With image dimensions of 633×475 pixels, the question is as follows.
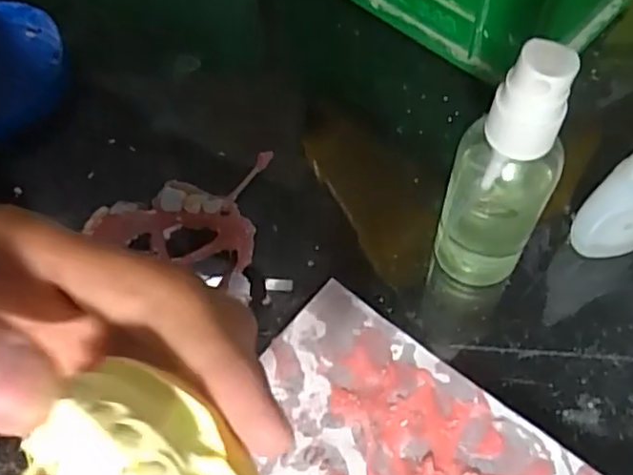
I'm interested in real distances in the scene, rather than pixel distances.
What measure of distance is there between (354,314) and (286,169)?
0.839 ft

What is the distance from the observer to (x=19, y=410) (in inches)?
4.68

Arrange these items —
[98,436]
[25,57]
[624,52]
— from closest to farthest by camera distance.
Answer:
[98,436] < [624,52] < [25,57]

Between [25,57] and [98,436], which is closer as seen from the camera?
[98,436]

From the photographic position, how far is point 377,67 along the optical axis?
1.264ft

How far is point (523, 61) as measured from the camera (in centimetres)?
17.6

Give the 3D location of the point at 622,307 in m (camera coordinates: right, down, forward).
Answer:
(0.124, 0.028, 0.258)

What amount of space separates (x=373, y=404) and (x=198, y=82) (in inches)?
11.31

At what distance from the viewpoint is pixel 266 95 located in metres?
0.446

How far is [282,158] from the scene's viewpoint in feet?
1.602

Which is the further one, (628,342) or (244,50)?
(244,50)

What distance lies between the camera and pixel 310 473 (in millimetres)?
228

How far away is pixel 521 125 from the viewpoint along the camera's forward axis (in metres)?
0.186

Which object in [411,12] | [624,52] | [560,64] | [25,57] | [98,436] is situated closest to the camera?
[98,436]

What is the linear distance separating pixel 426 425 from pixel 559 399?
5.2 centimetres

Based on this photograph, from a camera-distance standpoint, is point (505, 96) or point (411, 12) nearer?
point (505, 96)

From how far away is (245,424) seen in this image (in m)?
0.126

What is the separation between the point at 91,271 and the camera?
0.139 m

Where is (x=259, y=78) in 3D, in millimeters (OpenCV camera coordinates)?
(-37, -105, 434)

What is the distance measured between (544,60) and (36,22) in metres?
0.272

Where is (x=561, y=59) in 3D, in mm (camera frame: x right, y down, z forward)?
(65, -47, 171)

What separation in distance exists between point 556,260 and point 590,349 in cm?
4.4

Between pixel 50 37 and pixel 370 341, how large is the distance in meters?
0.238
